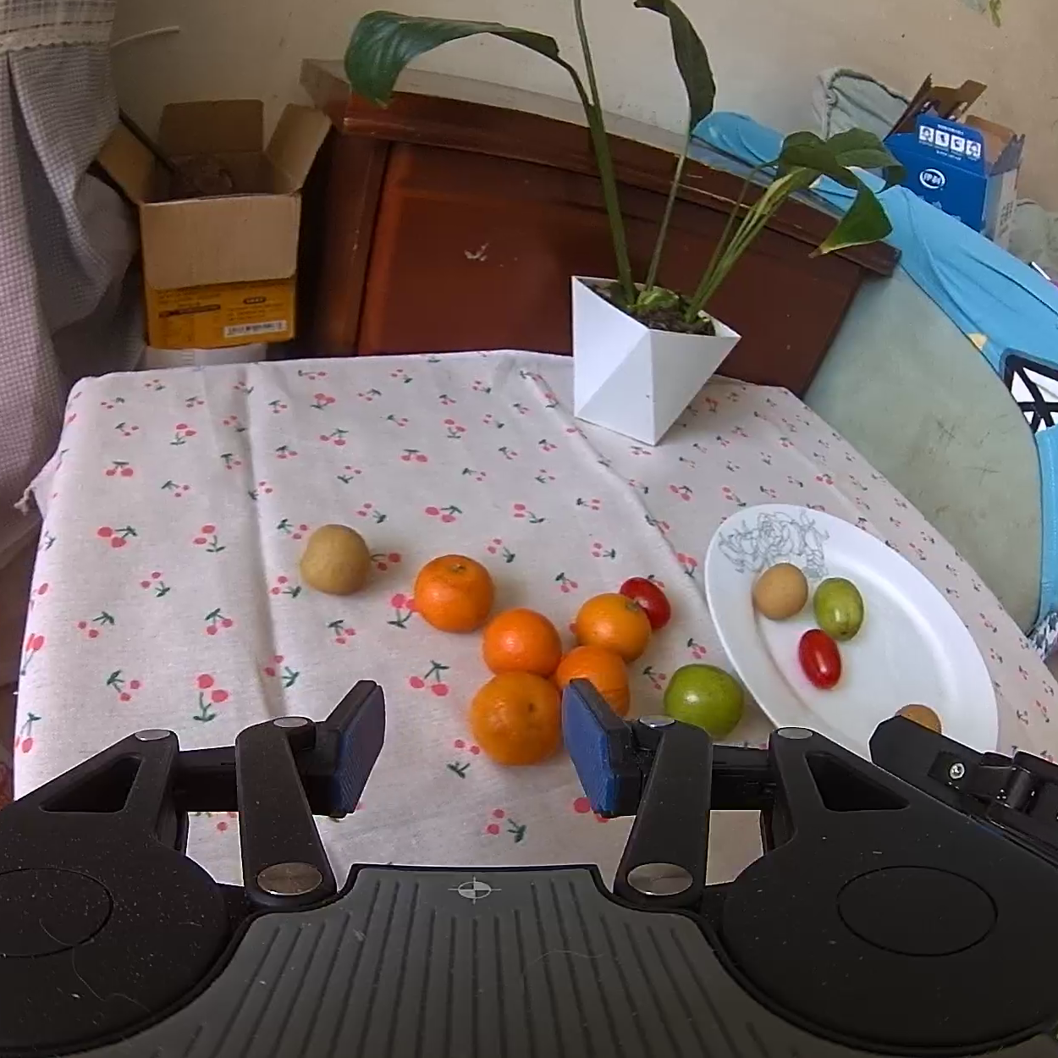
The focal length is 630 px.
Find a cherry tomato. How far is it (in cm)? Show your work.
Location: (646, 599)
Endpoints: (630, 578), (668, 622)
Apparent size = √((668 - 630)² + (622 - 578)²) = 58 px
Actual size ≈ 2.6 cm
Distance from the camera = focal length × actual size / apparent size = 630 × 2.6 / 58 = 28.2 cm
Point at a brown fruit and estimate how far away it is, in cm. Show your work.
Location: (336, 559)
Endpoints: (300, 560), (371, 560)
Apparent size = 371 - 300 = 71 px
Actual size ≈ 2.8 cm
Distance from the camera = focal length × actual size / apparent size = 630 × 2.8 / 71 = 24.8 cm
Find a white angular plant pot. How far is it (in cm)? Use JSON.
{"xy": [649, 373], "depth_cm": 35.6}
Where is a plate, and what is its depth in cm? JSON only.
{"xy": [915, 627], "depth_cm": 31.4}
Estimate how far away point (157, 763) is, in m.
0.081
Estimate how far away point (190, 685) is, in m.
0.200
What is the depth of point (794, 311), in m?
0.478
